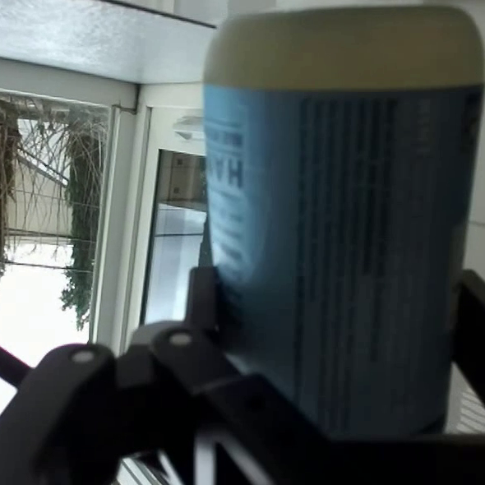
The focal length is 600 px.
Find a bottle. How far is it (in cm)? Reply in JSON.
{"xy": [345, 205], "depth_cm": 12.1}
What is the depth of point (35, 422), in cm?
9.6
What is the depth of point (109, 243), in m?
0.580
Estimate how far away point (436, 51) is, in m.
0.117
